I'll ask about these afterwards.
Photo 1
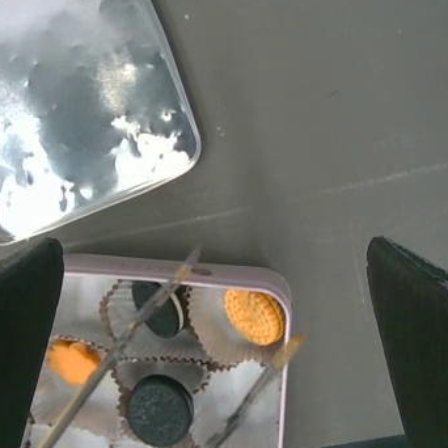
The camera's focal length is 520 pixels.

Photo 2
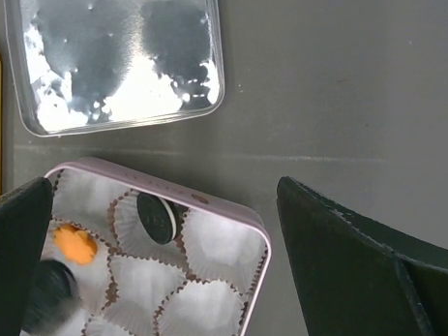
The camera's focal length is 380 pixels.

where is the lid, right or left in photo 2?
Left.

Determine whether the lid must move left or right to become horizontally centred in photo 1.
Right.

